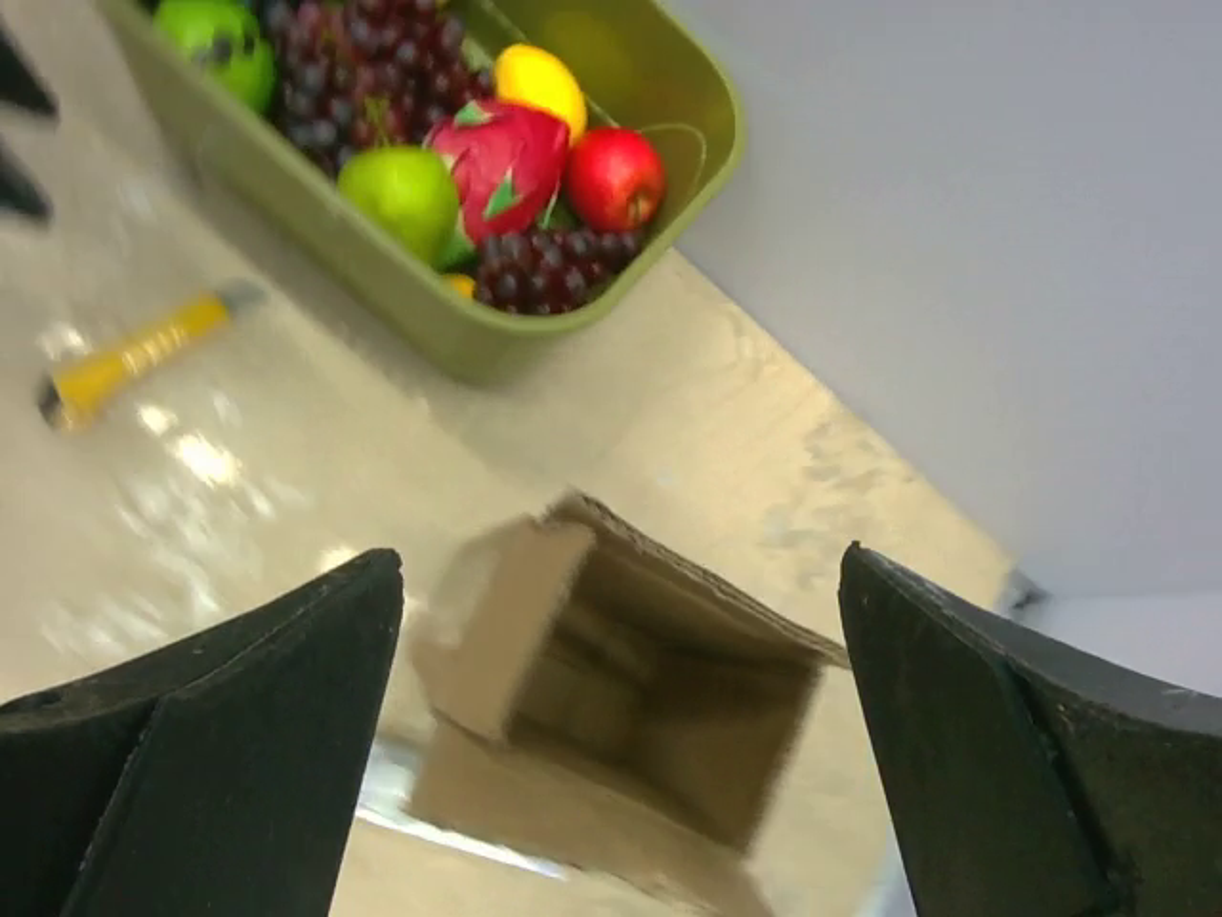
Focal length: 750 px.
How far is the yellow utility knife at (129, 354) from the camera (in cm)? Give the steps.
Physical size ≈ 14.8 cm
Edge pixels: (43, 416), (233, 281)
Size in pixels = sqrt((233 - 43)^2 + (416 - 281)^2) = 233 px
Depth = focal length * physical size / size in pixels = 750 * 14.8 / 233 = 47.6 cm
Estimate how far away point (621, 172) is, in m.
0.558
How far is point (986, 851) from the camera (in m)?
0.089
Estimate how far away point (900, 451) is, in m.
0.714
